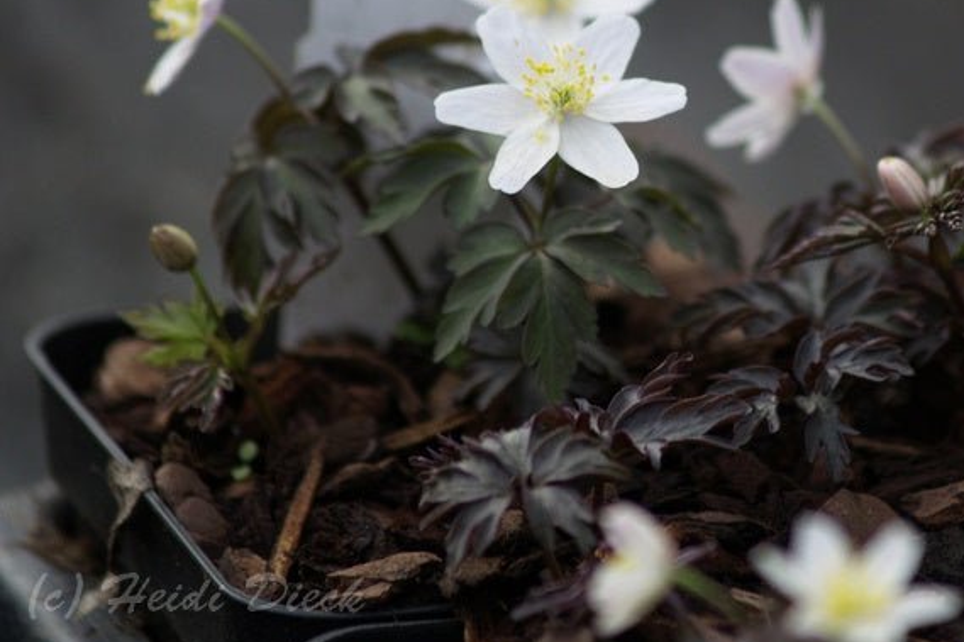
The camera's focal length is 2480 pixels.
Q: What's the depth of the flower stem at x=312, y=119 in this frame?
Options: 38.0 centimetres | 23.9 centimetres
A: 38.0 centimetres
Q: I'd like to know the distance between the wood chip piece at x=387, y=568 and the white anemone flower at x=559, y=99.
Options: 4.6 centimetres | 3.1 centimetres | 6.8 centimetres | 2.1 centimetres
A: 6.8 centimetres
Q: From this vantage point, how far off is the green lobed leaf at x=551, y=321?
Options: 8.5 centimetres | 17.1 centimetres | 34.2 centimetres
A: 34.2 centimetres
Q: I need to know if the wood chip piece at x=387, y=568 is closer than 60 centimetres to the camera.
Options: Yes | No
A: Yes
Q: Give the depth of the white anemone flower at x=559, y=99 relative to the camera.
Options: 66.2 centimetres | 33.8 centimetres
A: 33.8 centimetres
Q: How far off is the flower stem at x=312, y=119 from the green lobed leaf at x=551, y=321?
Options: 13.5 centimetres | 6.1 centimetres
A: 6.1 centimetres
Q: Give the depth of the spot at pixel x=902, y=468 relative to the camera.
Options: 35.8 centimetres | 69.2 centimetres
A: 35.8 centimetres
